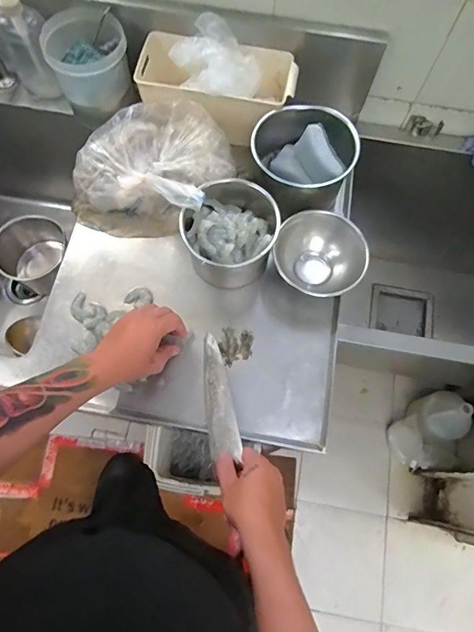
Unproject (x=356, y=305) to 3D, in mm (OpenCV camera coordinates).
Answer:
(363, -33, 1284)

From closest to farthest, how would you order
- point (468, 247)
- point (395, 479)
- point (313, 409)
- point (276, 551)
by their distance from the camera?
point (276, 551)
point (313, 409)
point (468, 247)
point (395, 479)

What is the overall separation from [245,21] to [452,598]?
1.647 metres

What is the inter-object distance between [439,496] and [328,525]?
36.6 centimetres

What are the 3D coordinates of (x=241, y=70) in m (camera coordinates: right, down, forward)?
(0.008, -0.420, 0.722)

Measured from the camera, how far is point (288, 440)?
25.80 inches

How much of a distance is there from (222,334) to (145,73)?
516 mm

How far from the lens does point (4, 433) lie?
1.484ft

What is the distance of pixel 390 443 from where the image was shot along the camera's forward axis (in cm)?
143.4

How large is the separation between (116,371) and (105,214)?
33.9cm

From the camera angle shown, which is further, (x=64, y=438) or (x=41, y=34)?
(x=64, y=438)

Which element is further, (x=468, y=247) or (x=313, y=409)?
(x=468, y=247)

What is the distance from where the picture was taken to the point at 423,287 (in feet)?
4.192

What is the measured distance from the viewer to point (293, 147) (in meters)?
0.790

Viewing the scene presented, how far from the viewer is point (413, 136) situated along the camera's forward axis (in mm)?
886

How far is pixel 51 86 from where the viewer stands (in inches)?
33.93

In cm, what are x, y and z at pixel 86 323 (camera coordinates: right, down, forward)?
(-25.3, 1.3, 70.9)

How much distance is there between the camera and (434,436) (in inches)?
52.56

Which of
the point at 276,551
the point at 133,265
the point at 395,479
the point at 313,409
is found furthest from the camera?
the point at 395,479

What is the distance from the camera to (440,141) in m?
0.883

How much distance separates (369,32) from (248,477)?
736mm

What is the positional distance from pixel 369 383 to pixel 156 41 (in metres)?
1.196

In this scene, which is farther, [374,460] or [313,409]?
[374,460]
